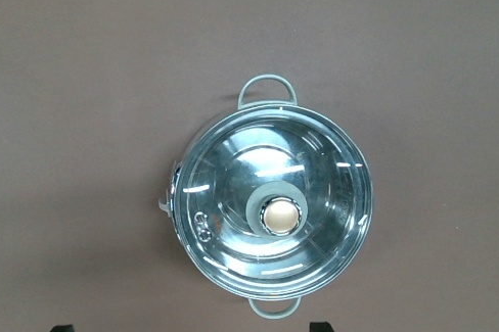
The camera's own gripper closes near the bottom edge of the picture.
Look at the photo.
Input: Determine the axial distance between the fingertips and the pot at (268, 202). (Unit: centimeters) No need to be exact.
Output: 27
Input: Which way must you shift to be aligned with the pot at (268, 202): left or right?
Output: right
